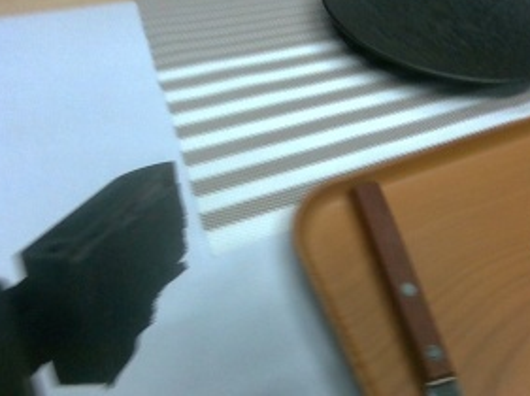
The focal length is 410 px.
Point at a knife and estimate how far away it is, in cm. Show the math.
Location: (376, 225)
Endpoints: (391, 296), (419, 286)
Size in the image = √((419 − 391)² + (296 − 286)²) = 30 px
Actual size ≈ 1.4 cm
Distance = focal length × actual size / size in the image = 410 × 1.4 / 30 = 19.1 cm
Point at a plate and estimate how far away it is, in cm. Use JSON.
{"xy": [438, 8], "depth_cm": 35.0}
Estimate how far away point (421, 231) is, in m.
0.210
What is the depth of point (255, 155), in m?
0.240
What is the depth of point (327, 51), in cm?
31.1
